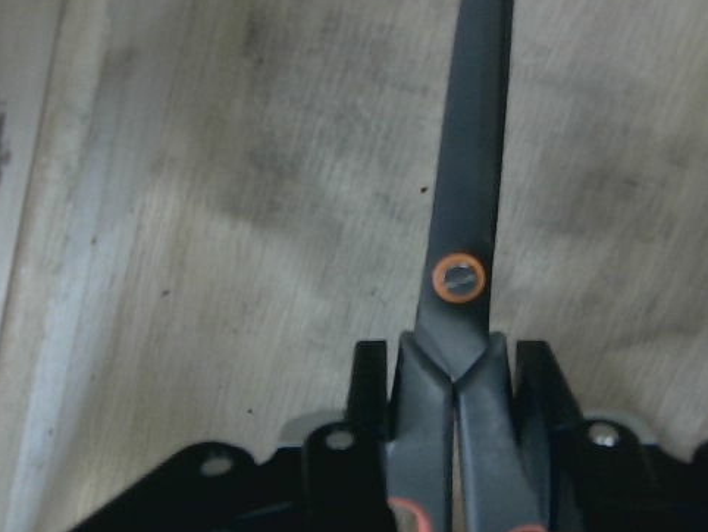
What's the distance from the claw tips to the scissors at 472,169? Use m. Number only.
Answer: 0.067
